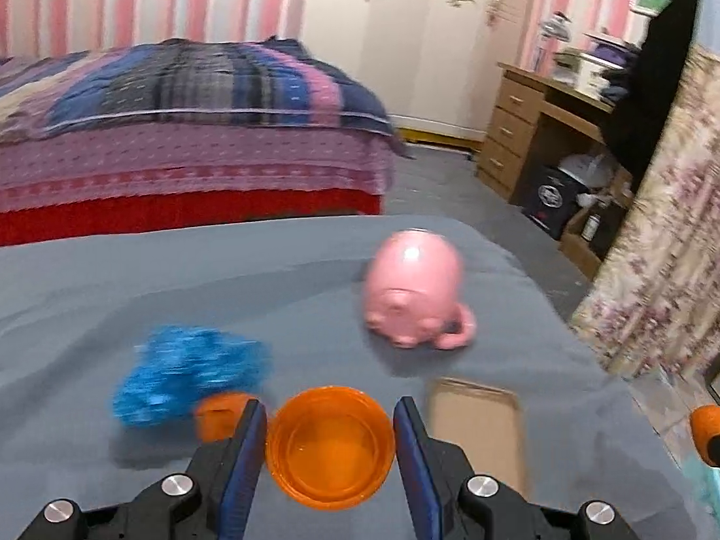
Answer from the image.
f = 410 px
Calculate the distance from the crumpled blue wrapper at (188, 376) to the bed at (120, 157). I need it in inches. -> About 38.9in apart.
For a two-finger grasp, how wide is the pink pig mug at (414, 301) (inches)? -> My estimate is 3.0in.
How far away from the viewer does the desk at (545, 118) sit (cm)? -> The depth is 167.9cm.
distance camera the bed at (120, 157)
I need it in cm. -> It's about 95.1cm away.
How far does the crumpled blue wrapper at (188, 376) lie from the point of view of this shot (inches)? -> It's about 9.0in away.
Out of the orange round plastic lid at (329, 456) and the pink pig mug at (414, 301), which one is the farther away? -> My answer is the pink pig mug.
